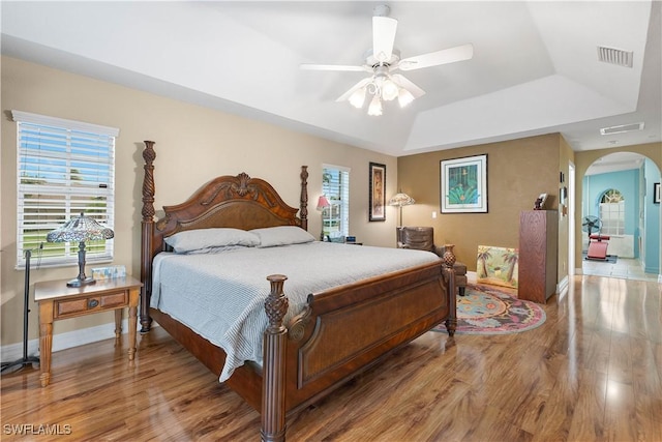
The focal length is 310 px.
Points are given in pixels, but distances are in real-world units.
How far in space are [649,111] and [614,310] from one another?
2543mm

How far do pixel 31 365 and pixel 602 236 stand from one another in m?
11.6

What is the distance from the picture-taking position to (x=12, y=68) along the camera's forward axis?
2549 mm

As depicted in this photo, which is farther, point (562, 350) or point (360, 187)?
point (360, 187)

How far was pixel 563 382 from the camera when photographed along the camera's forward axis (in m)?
2.24

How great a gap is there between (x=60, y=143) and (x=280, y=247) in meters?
2.29

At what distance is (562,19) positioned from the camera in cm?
258

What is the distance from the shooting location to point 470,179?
5676 millimetres

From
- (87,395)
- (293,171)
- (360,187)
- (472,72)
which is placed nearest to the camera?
(87,395)

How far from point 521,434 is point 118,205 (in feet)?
12.4

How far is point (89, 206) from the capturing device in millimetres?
2949

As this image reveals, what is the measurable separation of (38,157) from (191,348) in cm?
218

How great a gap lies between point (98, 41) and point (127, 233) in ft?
5.71

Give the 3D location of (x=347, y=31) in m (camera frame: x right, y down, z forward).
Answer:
(0.16, -1.86, 3.01)

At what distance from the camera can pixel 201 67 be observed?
3.08 m

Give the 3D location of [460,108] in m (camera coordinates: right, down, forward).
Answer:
(2.11, -1.83, 4.97)

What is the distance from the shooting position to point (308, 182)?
16.2 feet

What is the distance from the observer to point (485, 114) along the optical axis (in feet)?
15.8

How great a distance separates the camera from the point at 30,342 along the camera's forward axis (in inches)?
104

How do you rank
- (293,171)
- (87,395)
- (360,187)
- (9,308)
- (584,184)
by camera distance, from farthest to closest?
(584,184)
(360,187)
(293,171)
(9,308)
(87,395)

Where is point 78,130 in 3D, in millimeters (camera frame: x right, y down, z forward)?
(-2354, -838, 2846)

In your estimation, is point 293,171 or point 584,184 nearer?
point 293,171

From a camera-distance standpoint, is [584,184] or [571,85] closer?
[571,85]
